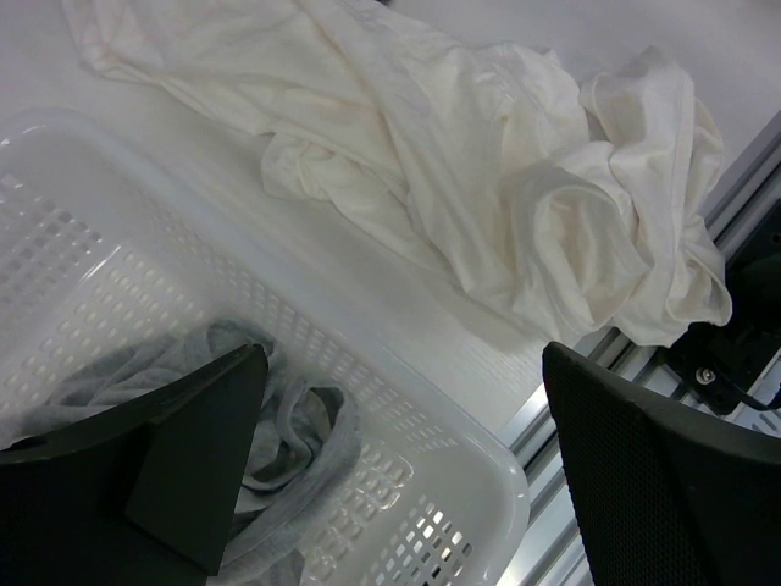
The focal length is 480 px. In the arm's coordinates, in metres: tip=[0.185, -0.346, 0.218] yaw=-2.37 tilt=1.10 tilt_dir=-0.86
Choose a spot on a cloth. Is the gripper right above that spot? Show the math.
Cloth: pixel (305, 451)
Going straight down, the gripper lands at: (379, 374)
Offset right in the picture ≈ -0.041 m
Offset up in the picture ≈ -0.044 m
Picture right, in the arm's axes = (cos(yaw), sin(yaw)) = (cos(-2.37), sin(-2.37)) = (-0.717, -0.697)
Picture up, in the arm's axes = (-sin(yaw), cos(yaw)) = (0.697, -0.717)
Move = offset right × picture right + offset up × picture up = -0.041 × (-0.717, -0.697) + (-0.044) × (0.697, -0.717) = (-0.001, 0.060) m
New position = tip + move = (0.185, -0.346) + (-0.001, 0.060) = (0.184, -0.286) m
Length of the move = √((-0.001)² + 0.060²) = 0.060 m
Lined up (within 0.02 m)? 0.060 ≥ 0.02, so no
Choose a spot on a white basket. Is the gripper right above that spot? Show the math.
White basket: pixel (117, 259)
Going straight down, the gripper lands at: (379, 374)
Offset right in the picture ≈ -0.181 m
Offset up in the picture ≈ 0.084 m
Picture right, in the arm's axes = (cos(yaw), sin(yaw)) = (cos(-2.37), sin(-2.37)) = (-0.717, -0.697)
Picture up, in the arm's axes = (-sin(yaw), cos(yaw)) = (0.697, -0.717)
Move = offset right × picture right + offset up × picture up = -0.181 × (-0.717, -0.697) + 0.084 × (0.697, -0.717) = (0.188, 0.066) m
New position = tip + move = (0.185, -0.346) + (0.188, 0.066) = (0.373, -0.280) m
Length of the move = √(0.188² + 0.066²) = 0.199 m
Lined up (within 0.02 m)? 0.199 ≥ 0.02, so no
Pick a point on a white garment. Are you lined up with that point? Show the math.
White garment: pixel (459, 151)
Going straight down, the gripper lands at: (379, 374)
Offset right in the picture ≈ 0.057 m
Offset up in the picture ≈ 0.154 m
Picture right, in the arm's axes = (cos(yaw), sin(yaw)) = (cos(-2.37), sin(-2.37)) = (-0.717, -0.697)
Picture up, in the arm's axes = (-sin(yaw), cos(yaw)) = (0.697, -0.717)
Move = offset right × picture right + offset up × picture up = 0.057 × (-0.717, -0.697) + 0.154 × (0.697, -0.717) = (0.066, -0.150) m
New position = tip + move = (0.185, -0.346) + (0.066, -0.150) = (0.251, -0.496) m
Length of the move = √(0.066² + (-0.150)²) = 0.164 m
Lined up (within 0.02 m)? 0.164 ≥ 0.02, so no
